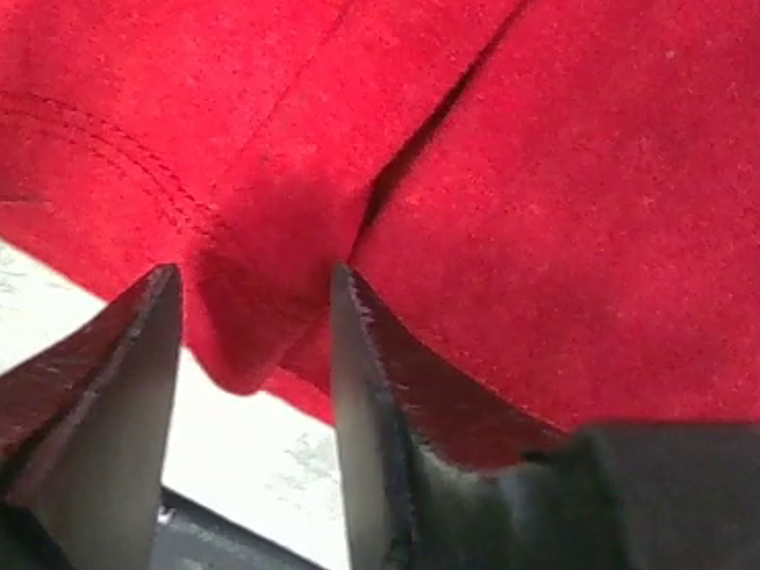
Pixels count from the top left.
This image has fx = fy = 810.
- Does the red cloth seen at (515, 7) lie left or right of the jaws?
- Right.
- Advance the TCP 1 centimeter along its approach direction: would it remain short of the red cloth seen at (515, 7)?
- Yep.
